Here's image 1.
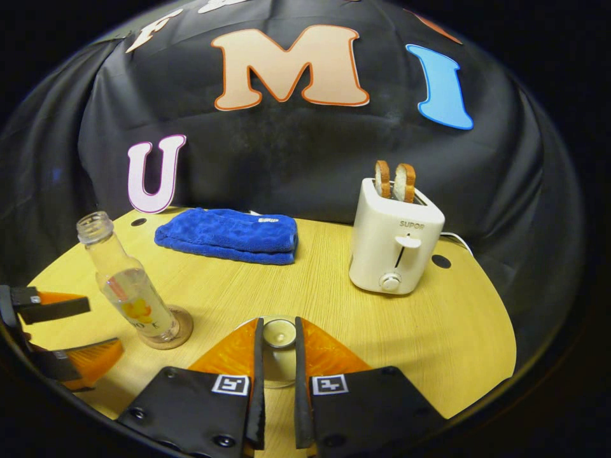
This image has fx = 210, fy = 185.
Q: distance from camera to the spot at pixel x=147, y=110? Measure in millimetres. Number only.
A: 398
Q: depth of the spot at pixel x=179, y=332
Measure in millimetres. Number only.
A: 208
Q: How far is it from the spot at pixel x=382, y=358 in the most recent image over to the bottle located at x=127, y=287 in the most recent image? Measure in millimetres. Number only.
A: 316
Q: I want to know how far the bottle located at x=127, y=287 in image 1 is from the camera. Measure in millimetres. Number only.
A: 137
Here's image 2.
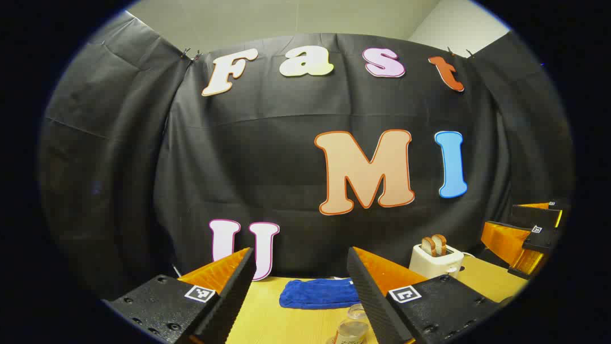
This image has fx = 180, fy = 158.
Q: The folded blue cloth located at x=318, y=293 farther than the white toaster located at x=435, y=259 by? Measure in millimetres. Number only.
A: 80
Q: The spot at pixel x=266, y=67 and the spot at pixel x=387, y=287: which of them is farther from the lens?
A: spot at pixel x=266, y=67
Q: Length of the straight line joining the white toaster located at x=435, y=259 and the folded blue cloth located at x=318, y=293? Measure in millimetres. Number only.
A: 361
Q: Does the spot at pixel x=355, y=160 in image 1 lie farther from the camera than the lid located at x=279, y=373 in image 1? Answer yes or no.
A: Yes.
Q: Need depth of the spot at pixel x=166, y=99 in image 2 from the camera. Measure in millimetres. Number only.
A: 680
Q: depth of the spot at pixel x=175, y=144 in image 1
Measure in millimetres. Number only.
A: 489
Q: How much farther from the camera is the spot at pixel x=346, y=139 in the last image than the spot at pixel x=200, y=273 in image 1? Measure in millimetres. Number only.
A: 239
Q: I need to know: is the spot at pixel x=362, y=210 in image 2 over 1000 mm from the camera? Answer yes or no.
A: No.
